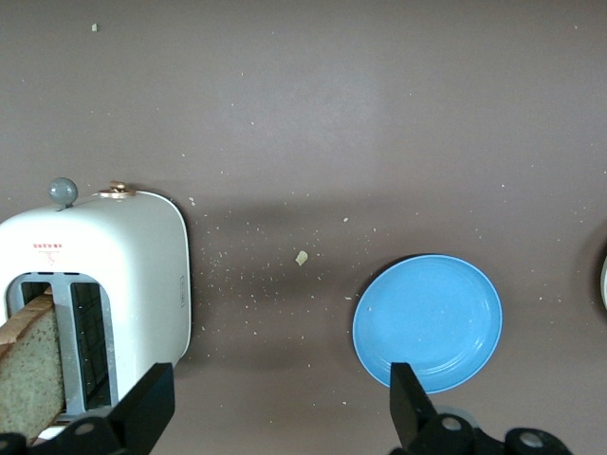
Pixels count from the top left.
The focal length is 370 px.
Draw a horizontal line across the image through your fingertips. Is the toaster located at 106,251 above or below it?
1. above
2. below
1
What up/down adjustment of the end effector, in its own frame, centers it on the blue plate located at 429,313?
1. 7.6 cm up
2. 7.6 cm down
2
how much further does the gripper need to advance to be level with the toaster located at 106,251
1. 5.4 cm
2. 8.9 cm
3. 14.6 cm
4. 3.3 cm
3
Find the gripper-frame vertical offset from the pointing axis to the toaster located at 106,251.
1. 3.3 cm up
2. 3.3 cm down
1
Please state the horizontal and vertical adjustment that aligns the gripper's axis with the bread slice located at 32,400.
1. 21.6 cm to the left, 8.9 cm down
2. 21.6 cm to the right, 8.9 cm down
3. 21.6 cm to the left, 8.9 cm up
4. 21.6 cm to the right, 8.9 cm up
1
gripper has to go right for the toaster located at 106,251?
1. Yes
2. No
2
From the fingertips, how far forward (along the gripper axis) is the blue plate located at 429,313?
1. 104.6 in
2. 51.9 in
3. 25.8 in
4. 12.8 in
4
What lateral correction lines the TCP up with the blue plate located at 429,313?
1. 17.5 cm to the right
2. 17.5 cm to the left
1
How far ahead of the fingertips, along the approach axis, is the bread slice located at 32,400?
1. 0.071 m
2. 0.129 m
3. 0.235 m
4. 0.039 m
2
